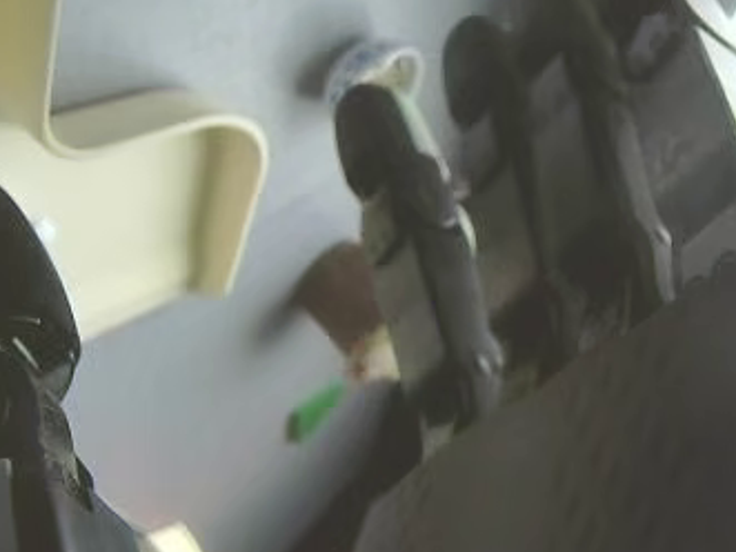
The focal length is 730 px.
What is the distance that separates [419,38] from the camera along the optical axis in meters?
0.312

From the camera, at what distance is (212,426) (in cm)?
41.6

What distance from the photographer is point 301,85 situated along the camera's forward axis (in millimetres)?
275

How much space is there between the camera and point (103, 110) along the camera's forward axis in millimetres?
211

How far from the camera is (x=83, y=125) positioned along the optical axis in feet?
0.671

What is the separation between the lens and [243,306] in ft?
1.162

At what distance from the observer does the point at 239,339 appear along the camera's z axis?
0.375 m

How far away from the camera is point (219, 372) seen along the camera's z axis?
37.9 centimetres
